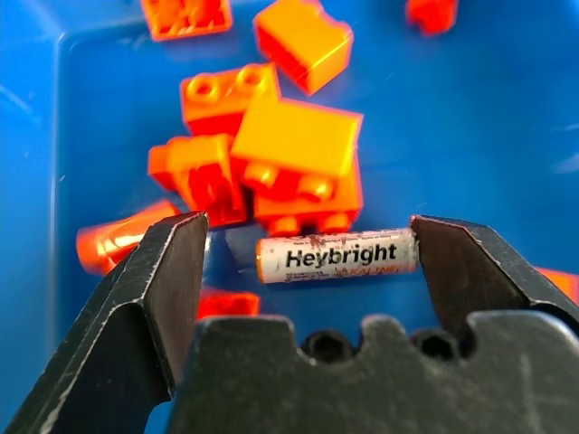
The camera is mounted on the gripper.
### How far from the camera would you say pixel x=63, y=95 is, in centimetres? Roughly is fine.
14cm

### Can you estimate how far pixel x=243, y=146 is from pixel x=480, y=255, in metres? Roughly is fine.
0.06m

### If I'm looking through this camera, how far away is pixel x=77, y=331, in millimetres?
57mm

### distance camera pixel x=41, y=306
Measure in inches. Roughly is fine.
4in

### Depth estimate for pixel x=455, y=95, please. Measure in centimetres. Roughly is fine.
13cm

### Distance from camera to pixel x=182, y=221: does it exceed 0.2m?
no

